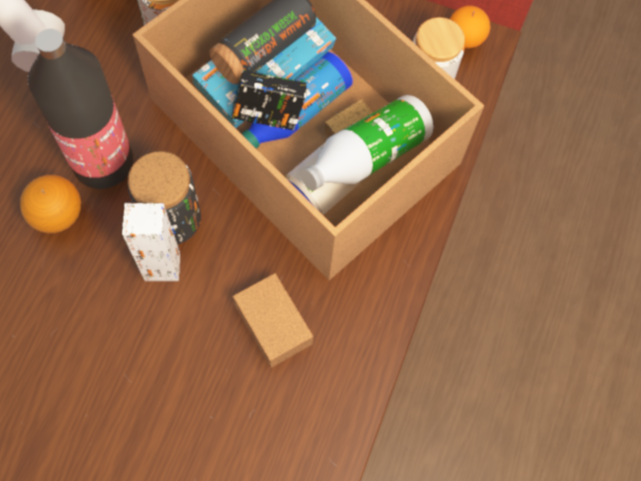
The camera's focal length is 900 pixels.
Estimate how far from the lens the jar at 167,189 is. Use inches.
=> 44.0 inches
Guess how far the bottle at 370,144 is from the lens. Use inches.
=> 45.1 inches
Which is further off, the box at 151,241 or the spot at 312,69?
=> the spot at 312,69
